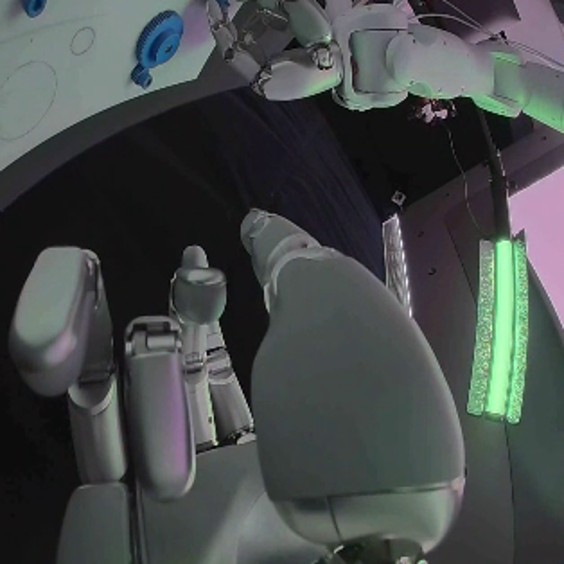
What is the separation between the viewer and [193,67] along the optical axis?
311 mm

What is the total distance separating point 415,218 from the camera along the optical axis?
260.6 centimetres

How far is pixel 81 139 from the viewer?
0.202 meters

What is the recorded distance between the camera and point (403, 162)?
253.5 centimetres

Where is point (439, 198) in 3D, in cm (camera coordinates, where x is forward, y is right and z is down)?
(248.1, 187.0, -80.5)

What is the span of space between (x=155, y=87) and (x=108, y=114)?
73 millimetres

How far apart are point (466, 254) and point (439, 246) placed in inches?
12.38

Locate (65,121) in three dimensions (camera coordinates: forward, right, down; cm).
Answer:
(15.5, -20.6, -13.2)

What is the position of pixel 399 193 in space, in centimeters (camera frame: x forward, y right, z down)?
(277.2, 148.1, -89.8)

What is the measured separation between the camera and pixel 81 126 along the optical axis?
0.196 metres

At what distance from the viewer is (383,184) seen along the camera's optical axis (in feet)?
8.989

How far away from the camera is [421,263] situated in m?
2.168

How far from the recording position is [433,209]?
245.8 cm

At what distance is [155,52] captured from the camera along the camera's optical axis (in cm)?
18.8
